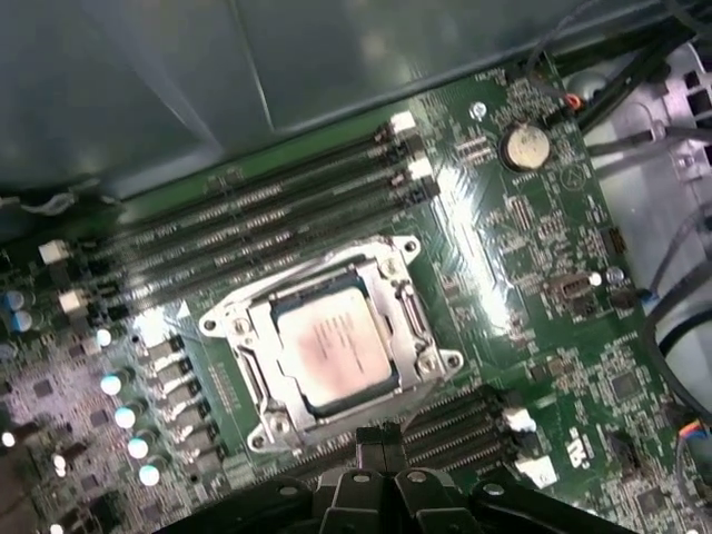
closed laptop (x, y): No closed laptop in this image.
green motherboard (x, y): x=534, y=256
coin battery pixel: x=523, y=146
cpu position in the image: x=335, y=339
pixel of the metal-framed socket: x=408, y=310
